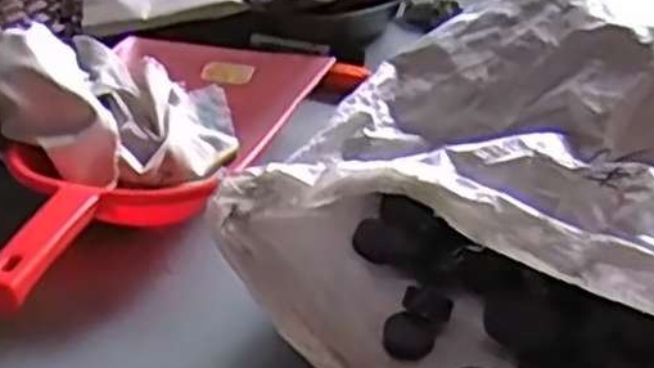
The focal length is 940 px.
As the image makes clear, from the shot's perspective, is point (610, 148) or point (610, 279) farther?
point (610, 148)

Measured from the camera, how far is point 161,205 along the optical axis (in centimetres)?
66.2

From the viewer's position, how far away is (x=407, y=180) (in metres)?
0.571

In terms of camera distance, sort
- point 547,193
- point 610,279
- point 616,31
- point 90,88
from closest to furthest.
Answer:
point 610,279 → point 547,193 → point 616,31 → point 90,88

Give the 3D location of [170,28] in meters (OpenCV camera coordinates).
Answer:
(-0.160, -0.158, 0.958)

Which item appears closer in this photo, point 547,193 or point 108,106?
point 547,193

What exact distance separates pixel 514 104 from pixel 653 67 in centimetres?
9.5

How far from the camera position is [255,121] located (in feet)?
2.695

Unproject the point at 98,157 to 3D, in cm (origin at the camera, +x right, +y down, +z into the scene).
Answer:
(-17.8, -2.0, 72.9)

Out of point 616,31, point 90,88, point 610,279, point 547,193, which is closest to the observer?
point 610,279

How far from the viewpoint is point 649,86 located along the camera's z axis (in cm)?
60.1

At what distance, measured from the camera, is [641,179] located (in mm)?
575

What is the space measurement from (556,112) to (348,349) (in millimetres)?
209

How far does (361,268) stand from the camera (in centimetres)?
68.3

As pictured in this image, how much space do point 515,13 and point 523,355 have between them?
251 millimetres

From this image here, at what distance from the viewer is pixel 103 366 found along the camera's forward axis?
2.062 ft

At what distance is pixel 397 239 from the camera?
688 mm

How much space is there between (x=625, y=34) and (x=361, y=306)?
255 millimetres

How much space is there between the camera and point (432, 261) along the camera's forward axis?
0.673m

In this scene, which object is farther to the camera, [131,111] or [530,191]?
[131,111]

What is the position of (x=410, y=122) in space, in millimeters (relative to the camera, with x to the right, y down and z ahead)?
(60, -44, 678)

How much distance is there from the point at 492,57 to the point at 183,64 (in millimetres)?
333

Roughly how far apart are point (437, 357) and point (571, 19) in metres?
0.252
